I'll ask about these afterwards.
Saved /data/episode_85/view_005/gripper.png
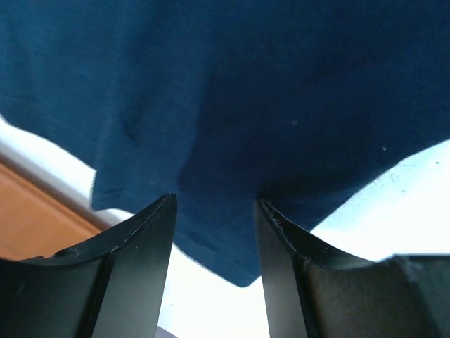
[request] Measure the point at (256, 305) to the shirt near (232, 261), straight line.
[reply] 0.074 metres.
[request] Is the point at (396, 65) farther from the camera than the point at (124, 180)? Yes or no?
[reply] No.
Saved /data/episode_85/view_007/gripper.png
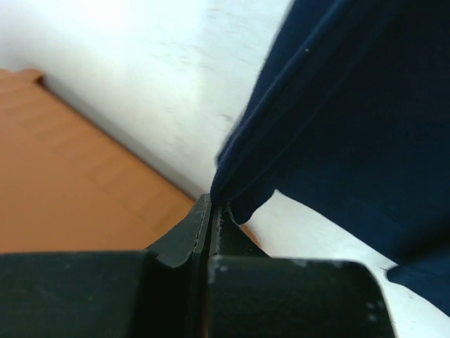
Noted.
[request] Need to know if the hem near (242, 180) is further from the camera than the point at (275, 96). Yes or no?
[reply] Yes.
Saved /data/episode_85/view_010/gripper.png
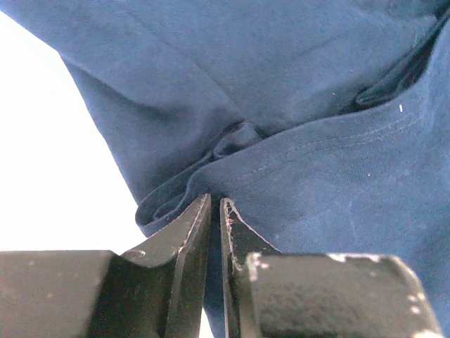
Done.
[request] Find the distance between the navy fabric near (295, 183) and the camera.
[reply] 0.158 metres.
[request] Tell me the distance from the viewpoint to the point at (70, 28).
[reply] 0.129 metres.
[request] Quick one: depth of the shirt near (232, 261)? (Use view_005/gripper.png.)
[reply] 0.178 metres.
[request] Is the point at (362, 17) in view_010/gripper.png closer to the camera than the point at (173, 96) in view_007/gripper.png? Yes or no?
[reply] Yes.
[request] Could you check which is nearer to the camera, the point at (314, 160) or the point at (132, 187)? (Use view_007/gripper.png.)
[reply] The point at (314, 160).
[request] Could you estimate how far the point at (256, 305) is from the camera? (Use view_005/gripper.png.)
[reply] 0.225 metres.
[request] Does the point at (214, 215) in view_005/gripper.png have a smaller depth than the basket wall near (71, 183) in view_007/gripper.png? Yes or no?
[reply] Yes.
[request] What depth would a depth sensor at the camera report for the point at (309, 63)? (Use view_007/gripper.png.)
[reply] 0.121 metres.
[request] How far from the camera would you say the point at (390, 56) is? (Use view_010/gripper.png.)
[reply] 0.161 metres.
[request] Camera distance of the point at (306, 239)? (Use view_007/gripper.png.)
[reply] 0.217 metres.
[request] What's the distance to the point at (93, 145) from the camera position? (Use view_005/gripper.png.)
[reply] 0.167 metres.
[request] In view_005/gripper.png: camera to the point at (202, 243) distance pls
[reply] 0.180 metres.
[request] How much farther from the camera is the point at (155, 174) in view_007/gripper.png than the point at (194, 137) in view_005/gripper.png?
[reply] 0.107 metres.
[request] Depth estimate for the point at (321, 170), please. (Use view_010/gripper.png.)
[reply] 0.161 metres.
